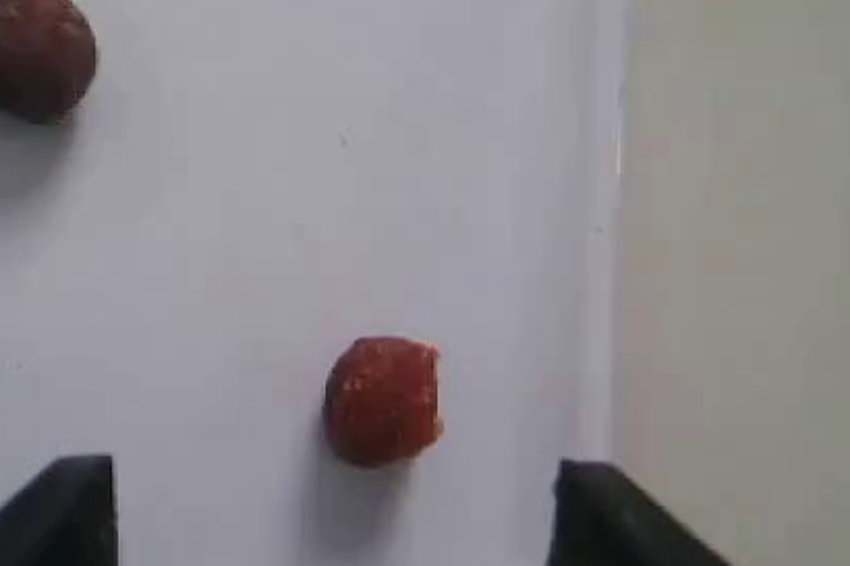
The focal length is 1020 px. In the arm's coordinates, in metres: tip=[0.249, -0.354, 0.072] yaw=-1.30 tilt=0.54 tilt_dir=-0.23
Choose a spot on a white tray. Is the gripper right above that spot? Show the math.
White tray: at (345, 135)
Where the gripper would land: (223, 465)
Offset right in the picture ≈ 0.025 m
Offset up in the picture ≈ 0.069 m
Picture right, in the arm's axes = (cos(yaw), sin(yaw)) = (cos(-1.30), sin(-1.30)) = (0.267, -0.964)
Picture up, in the arm's axes = (-sin(yaw), cos(yaw)) = (0.964, 0.267)
Move = offset right * picture right + offset up * picture up = 0.025 * (0.267, -0.964) + 0.069 * (0.964, 0.267) = (0.073, -0.006) m
New position = tip + move = (0.249, -0.354) + (0.073, -0.006) = (0.322, -0.360) m
Length of the move = sqrt(0.073^2 + (-0.006)^2) = 0.073 m
Lined up (within 0.02 m)? 0.073 >= 0.02, so no
